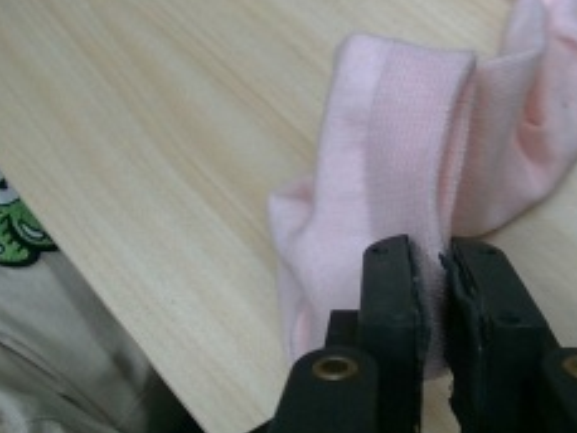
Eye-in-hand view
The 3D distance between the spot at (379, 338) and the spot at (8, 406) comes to 19.5 centimeters.
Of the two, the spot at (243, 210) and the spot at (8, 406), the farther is the spot at (8, 406).
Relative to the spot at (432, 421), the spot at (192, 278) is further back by 3.5 centimeters.
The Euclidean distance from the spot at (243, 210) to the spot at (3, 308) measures 14.9 centimeters.
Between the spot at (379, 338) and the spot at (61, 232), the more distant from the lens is the spot at (61, 232).
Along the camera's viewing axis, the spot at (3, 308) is 26.3 centimeters out.
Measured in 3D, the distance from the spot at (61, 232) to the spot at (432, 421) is 13.0 centimeters.
